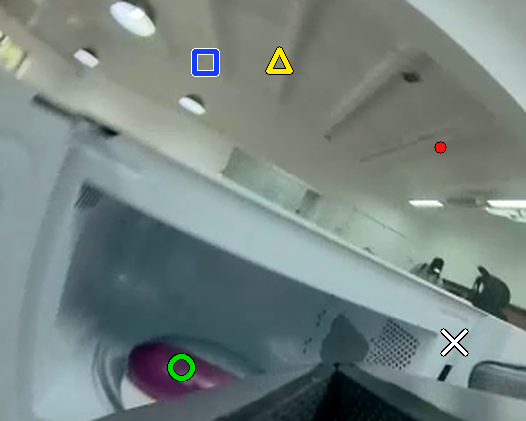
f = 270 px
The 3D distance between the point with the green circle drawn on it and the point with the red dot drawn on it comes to four hundred thirty-two centimetres.
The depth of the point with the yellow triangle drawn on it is four hundred forty centimetres.
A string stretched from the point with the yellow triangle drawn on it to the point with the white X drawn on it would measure five hundred centimetres.
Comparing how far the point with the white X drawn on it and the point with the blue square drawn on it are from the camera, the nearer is the point with the white X drawn on it.
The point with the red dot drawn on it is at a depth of three hundred forty-four centimetres.
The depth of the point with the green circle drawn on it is twenty-two centimetres.
